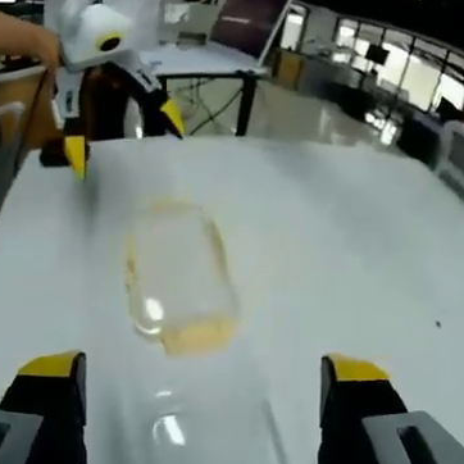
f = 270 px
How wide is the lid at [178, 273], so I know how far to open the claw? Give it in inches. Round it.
4 in
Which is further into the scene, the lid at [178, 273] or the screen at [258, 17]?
The screen
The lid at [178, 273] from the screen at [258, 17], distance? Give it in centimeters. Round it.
58 cm
